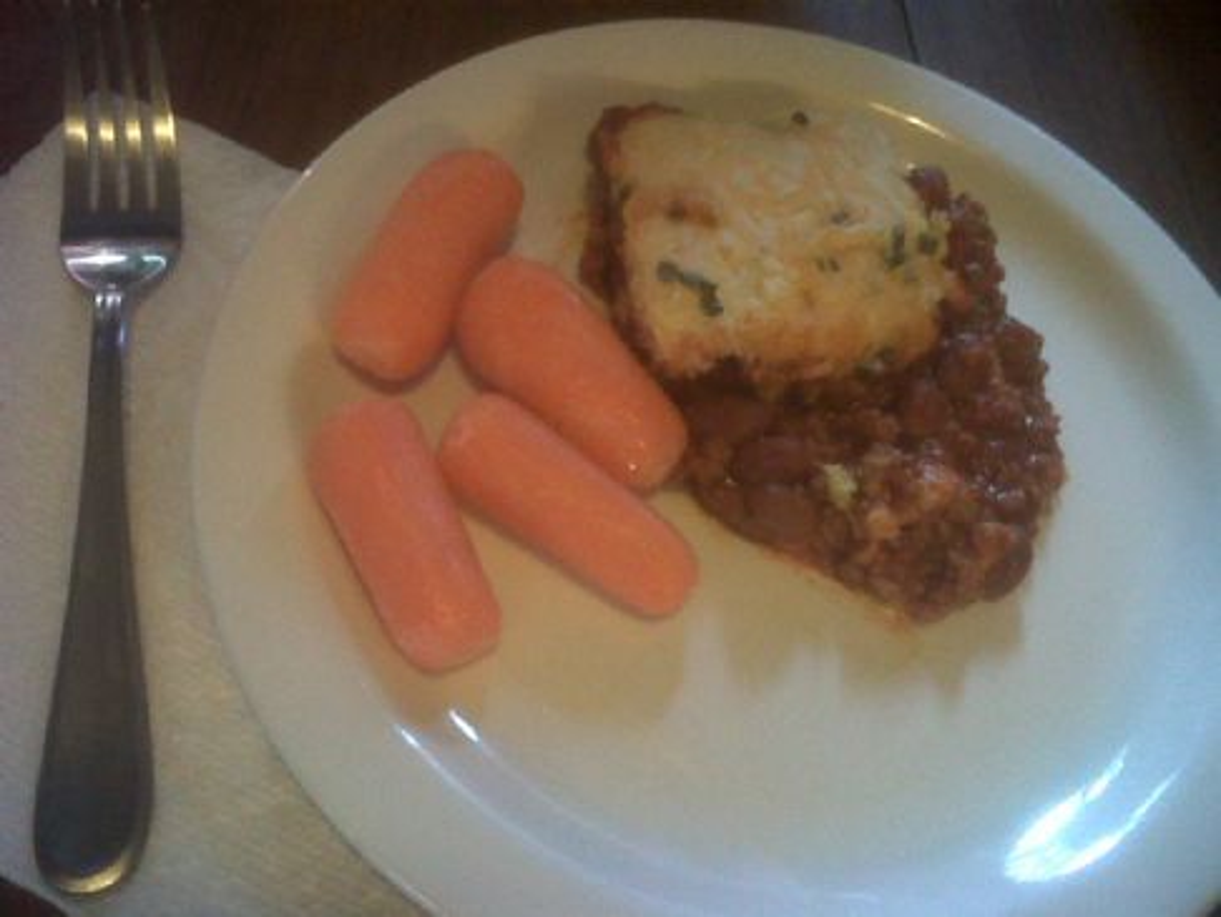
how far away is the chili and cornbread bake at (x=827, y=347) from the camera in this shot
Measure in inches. 15in
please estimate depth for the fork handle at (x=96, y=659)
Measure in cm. 35cm
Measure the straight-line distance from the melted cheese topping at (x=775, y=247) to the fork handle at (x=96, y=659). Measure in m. 0.16m
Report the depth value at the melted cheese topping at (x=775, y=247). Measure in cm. 39cm
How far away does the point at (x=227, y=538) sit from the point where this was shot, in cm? 36cm
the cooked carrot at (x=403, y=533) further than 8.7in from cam yes
